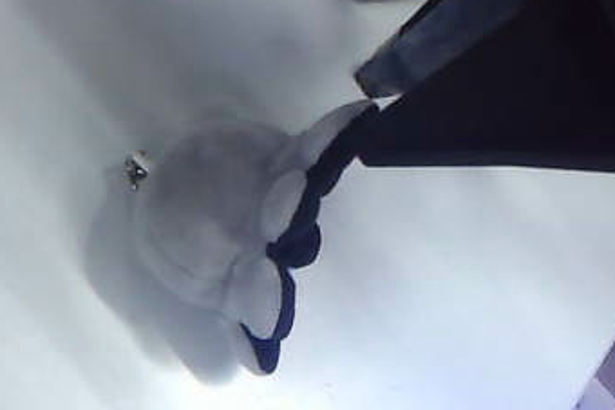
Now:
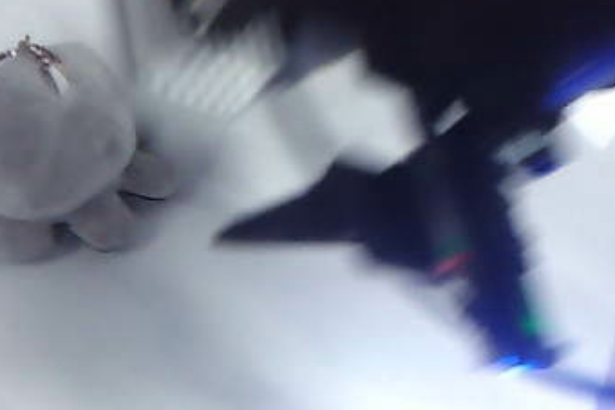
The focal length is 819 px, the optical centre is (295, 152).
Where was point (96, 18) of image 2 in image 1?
out of view
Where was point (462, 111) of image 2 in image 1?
moved
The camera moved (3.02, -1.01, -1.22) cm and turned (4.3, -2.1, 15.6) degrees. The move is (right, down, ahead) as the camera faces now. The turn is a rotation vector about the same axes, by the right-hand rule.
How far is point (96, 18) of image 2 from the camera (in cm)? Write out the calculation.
In image 1: out of view, so can't triangulate
Estimated depth ≈ 35.3 cm
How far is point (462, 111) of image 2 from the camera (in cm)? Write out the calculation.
In image 1: it moved, so can't triangulate
Estimated depth ≈ 19.6 cm
